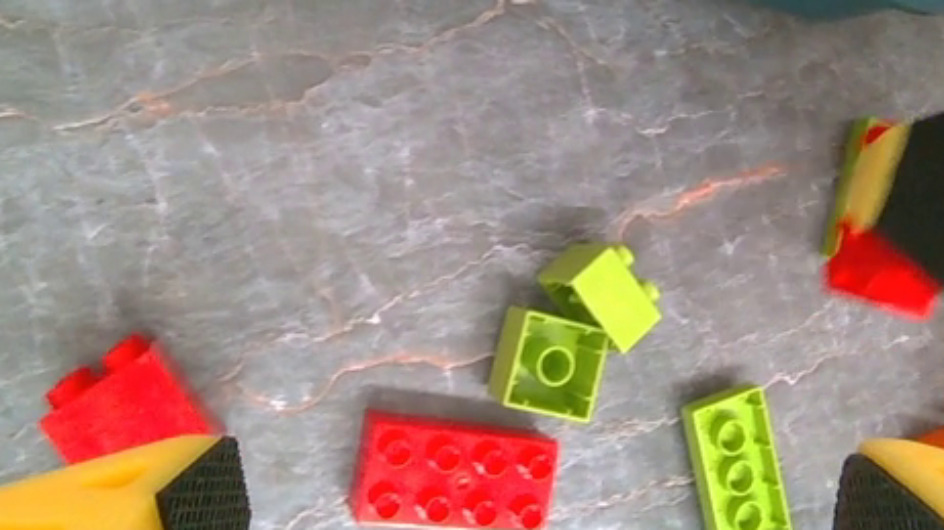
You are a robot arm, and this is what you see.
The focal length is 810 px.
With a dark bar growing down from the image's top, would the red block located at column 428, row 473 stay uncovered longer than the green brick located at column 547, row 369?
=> yes
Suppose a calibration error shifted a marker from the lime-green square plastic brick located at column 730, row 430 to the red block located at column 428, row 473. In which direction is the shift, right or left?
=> left
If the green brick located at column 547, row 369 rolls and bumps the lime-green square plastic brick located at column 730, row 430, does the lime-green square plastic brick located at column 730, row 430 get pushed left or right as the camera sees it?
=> right
